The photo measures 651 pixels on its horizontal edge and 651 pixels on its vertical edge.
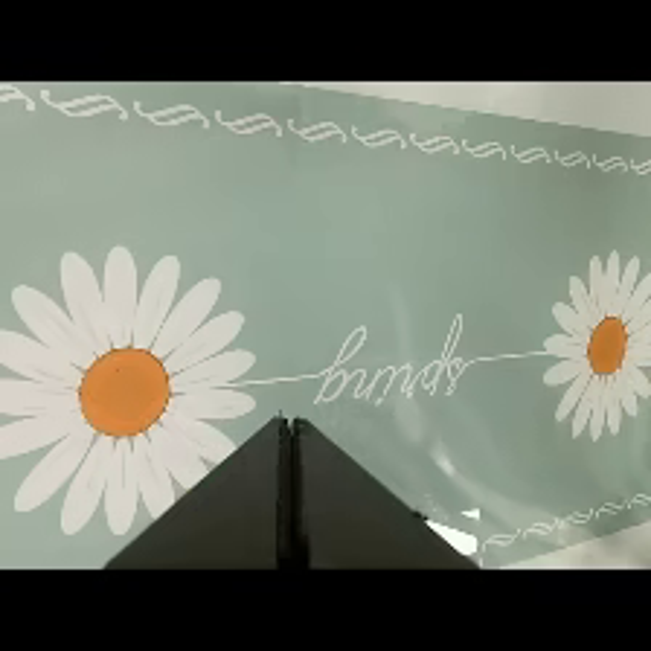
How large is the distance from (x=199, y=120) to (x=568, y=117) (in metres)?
0.227

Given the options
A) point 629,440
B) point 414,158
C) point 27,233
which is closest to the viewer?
point 27,233

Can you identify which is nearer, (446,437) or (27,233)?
(27,233)

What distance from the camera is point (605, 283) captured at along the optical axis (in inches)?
17.25

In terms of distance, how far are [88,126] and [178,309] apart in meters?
0.081

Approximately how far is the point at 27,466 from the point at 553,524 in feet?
1.069

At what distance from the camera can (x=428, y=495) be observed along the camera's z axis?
0.386m

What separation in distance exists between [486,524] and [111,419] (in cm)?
23.9

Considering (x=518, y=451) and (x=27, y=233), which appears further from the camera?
(x=518, y=451)

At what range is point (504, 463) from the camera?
0.414m

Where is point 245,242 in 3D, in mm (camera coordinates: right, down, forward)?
(-25, -42, 308)

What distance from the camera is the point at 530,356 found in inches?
16.24

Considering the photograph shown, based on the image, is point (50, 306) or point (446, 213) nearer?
point (50, 306)

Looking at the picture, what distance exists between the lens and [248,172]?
304 millimetres

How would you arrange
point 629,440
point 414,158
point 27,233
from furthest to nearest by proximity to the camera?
point 629,440, point 414,158, point 27,233

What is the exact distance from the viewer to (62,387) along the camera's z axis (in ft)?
0.901

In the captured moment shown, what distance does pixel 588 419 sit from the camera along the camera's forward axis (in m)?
0.449

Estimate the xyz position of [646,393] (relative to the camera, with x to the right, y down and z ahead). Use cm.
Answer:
(23.5, 3.9, 47.7)

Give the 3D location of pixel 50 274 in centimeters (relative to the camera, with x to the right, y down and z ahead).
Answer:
(-9.7, -2.4, 26.7)

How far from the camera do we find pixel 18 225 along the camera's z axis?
0.259 meters

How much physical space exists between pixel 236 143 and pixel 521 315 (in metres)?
0.200

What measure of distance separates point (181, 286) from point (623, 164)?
0.295 m

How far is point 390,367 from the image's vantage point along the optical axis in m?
0.360
